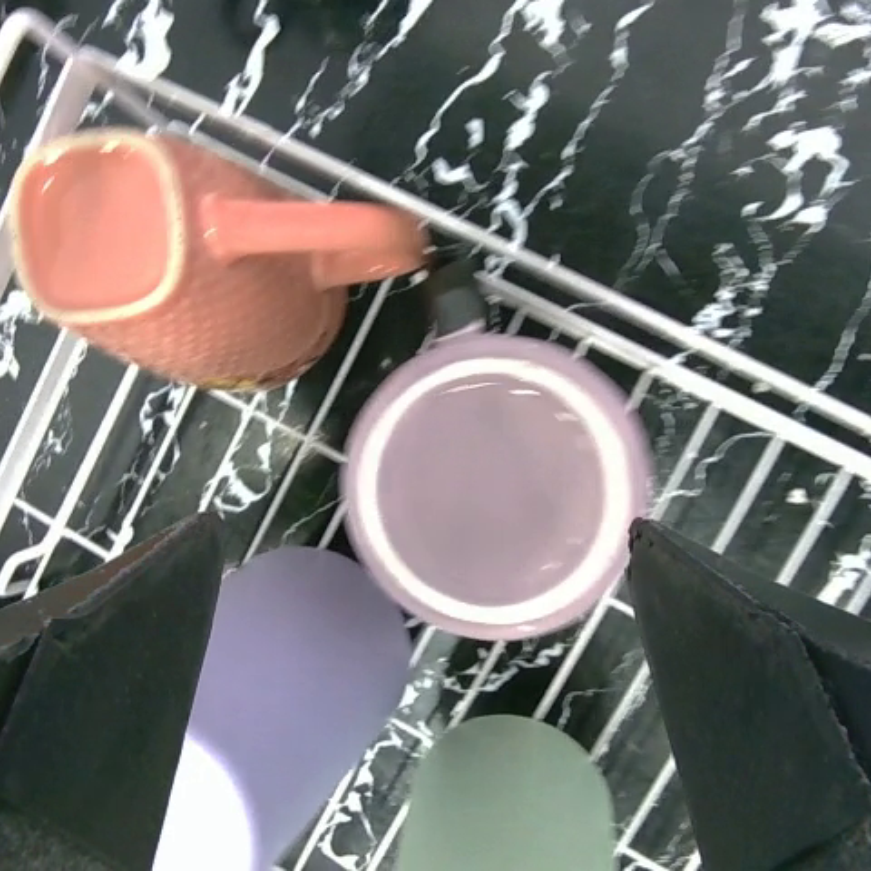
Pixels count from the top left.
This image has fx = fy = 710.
Prompt: Were the photo printed and hung upside down on a wall, which of the lavender cup at pixel (303, 672) or the upright mauve cup at pixel (498, 487) would be seen nearer the ceiling?
Response: the lavender cup

Prompt: To grab the lavender cup at pixel (303, 672) from the side while staying clear of the upright mauve cup at pixel (498, 487), approach from its right or left side, camera's view?
Response: left

Prompt: To check whether a tray fits between them, you run a ruler from the green cup at pixel (508, 799) toward the lavender cup at pixel (303, 672). Which way in the picture does it point, left or right?
Response: left

